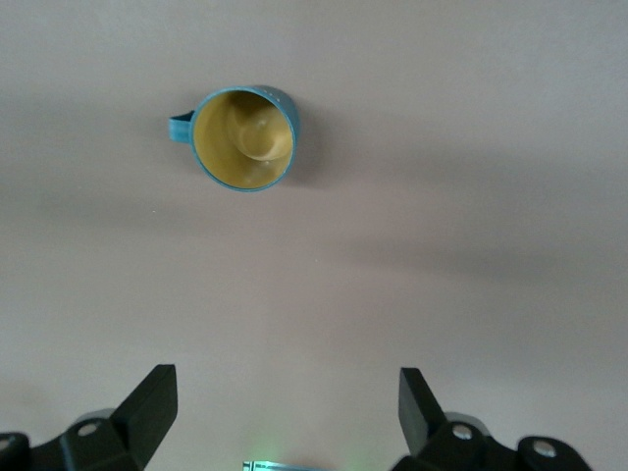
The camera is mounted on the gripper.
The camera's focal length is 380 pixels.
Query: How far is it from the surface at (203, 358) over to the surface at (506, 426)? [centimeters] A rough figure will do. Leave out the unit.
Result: 44
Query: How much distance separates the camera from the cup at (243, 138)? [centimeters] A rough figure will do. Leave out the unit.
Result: 39
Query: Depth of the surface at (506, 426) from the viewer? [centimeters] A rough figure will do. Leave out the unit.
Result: 54
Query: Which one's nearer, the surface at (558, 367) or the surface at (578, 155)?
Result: surface at (578, 155)
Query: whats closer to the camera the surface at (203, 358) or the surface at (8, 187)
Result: surface at (8, 187)
